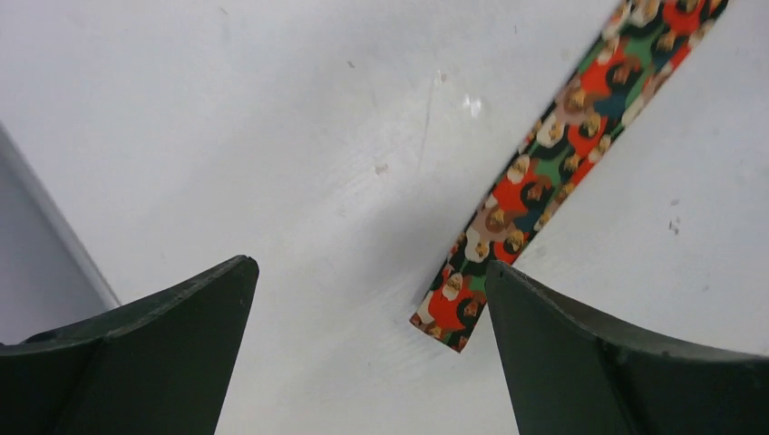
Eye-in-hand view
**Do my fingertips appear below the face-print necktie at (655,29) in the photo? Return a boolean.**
true

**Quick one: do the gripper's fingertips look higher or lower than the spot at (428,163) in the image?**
lower

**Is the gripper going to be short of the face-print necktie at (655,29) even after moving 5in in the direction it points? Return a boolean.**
true

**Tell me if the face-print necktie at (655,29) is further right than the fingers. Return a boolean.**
true

